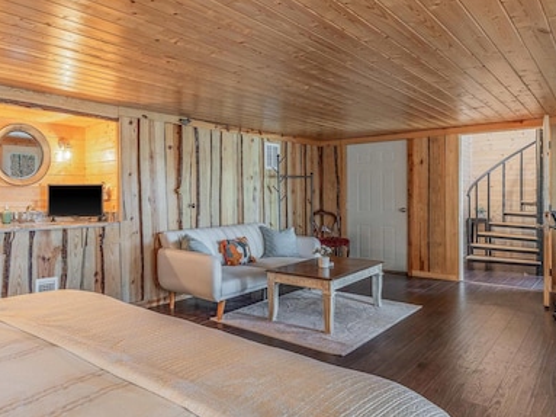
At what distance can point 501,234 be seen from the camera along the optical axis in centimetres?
752

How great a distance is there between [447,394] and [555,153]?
13.8 ft

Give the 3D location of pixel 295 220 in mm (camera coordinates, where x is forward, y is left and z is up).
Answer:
(7092, -240, -188)

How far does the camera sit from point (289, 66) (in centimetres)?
320

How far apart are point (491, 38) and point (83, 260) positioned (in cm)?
364

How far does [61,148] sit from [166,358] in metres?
4.44

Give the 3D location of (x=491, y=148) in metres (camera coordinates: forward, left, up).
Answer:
(8.36, -3.67, 1.05)

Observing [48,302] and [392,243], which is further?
[392,243]

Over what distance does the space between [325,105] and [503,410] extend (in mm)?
3058

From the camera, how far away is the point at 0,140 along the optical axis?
4.39 metres

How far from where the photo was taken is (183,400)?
1.04 metres

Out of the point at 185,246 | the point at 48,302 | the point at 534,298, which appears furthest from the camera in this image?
the point at 534,298

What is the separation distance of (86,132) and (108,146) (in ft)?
2.43

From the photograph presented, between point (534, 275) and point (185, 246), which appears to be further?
point (534, 275)

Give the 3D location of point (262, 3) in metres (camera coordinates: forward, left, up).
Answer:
(2.15, 0.09, 1.01)

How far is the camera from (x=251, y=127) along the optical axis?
5951 mm

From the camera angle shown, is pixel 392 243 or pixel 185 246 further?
pixel 392 243

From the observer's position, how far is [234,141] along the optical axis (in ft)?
19.0

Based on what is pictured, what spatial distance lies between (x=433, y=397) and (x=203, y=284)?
215 cm

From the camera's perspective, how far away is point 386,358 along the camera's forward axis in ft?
10.9

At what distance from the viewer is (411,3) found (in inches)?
89.0

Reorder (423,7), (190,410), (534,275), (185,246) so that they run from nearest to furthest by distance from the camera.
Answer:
(190,410) → (423,7) → (185,246) → (534,275)

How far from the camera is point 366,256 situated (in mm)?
7258
